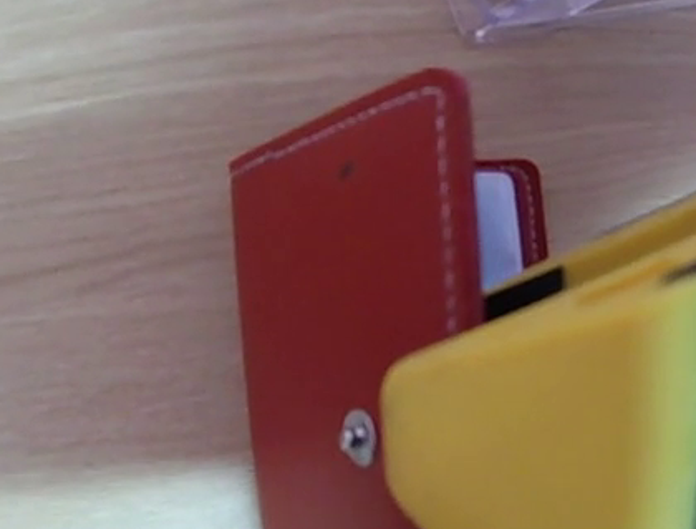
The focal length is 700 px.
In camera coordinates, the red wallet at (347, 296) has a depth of 0.110 metres.
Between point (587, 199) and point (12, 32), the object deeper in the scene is point (587, 199).
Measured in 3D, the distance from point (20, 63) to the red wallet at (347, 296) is 0.107 metres.
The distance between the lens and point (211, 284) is 0.161 metres.
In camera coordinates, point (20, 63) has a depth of 0.153 metres.
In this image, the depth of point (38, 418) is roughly 0.151 metres.
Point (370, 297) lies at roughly 0.104 metres from the camera.
